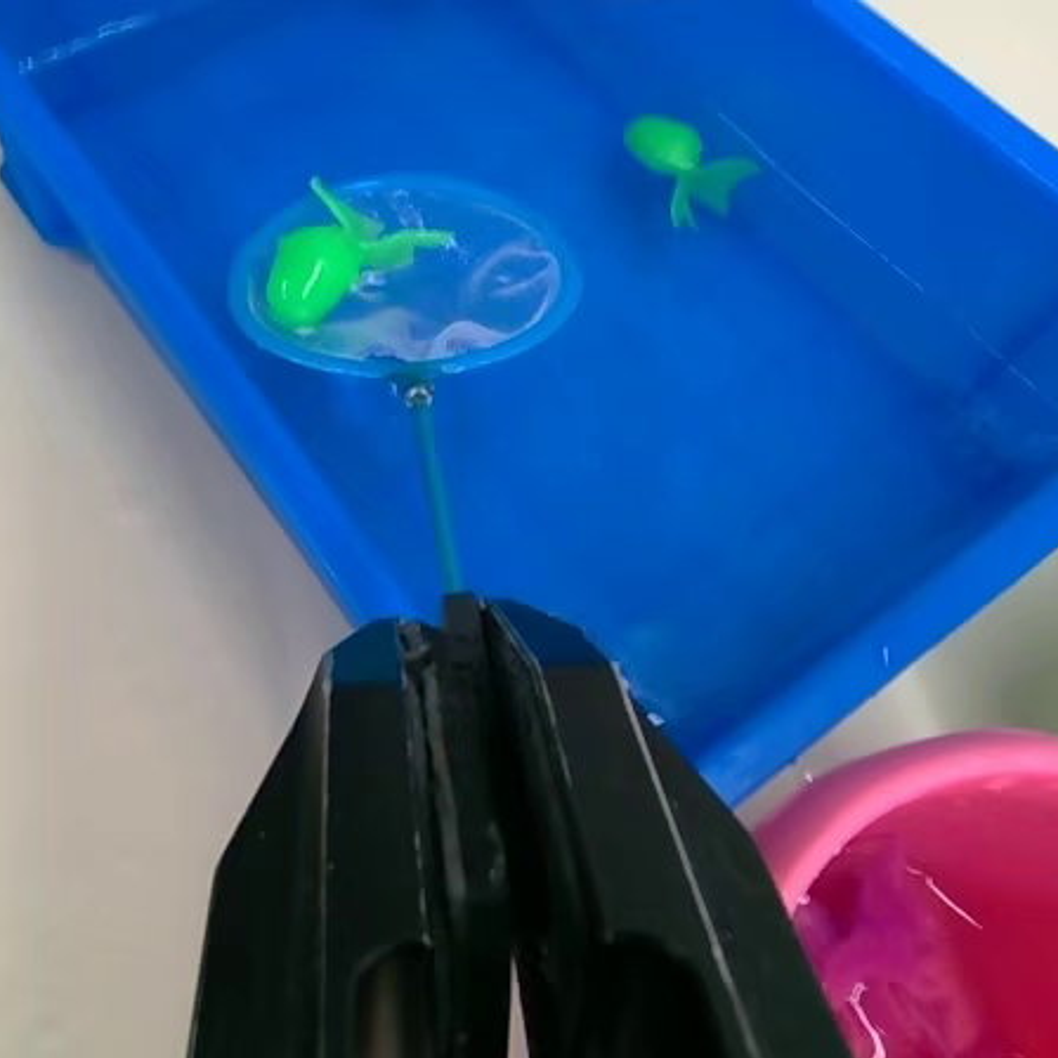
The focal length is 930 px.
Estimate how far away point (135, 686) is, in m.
0.23
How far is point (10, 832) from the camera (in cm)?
21.7
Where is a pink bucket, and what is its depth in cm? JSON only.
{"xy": [929, 922], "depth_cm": 18.0}
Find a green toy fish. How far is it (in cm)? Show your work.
Pixel: (662, 142)
Opposite edges: (626, 144), (729, 202)
Size in pixels = √((729 - 626)² + (202 - 144)²) = 118 px
True size ≈ 3.4 cm
Depth = focal length · true size / size in pixels = 930 · 3.4 / 118 = 26.8 cm
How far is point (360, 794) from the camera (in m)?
0.06
